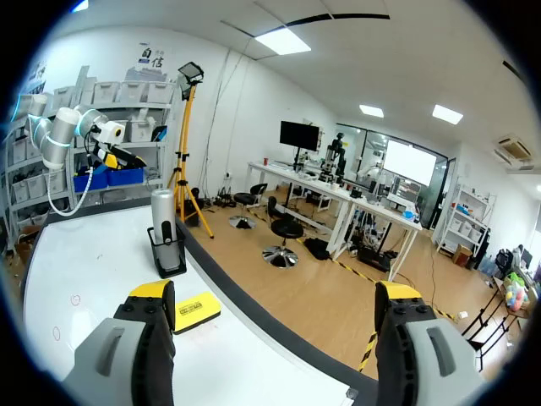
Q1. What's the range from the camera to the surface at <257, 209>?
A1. 2.9 m.

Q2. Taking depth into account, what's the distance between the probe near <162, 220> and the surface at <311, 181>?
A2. 1.9 m.

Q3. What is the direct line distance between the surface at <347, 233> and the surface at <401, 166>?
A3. 1.2 m.

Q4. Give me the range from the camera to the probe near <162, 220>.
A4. 0.3 m.

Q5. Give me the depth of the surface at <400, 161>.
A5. 1.6 m.

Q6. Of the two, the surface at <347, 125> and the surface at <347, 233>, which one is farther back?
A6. The surface at <347, 125>.

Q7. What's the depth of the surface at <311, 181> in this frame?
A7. 2.1 m.

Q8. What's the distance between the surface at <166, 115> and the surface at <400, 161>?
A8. 2.7 m.

